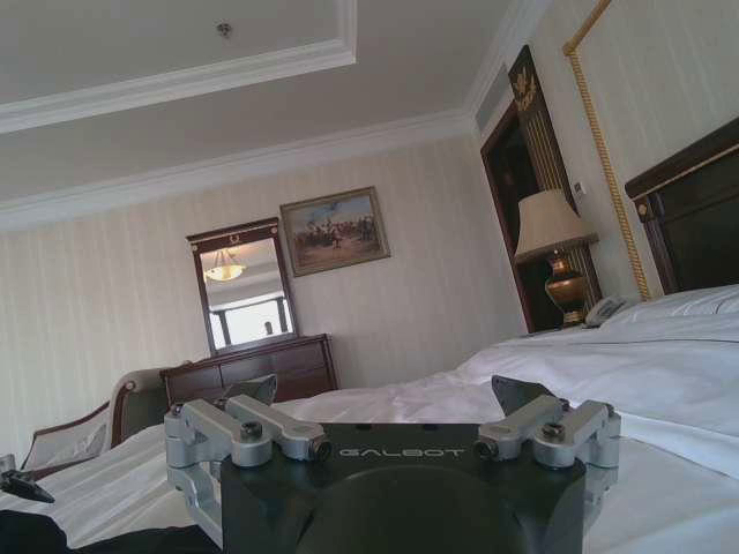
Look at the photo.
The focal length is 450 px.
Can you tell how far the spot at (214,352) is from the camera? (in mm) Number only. 3431
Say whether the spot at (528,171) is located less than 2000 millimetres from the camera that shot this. No.
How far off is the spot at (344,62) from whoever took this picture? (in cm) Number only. 279.7
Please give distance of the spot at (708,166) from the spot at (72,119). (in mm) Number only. 3225
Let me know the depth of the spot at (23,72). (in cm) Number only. 242.3
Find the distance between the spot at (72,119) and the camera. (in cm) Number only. 270.4
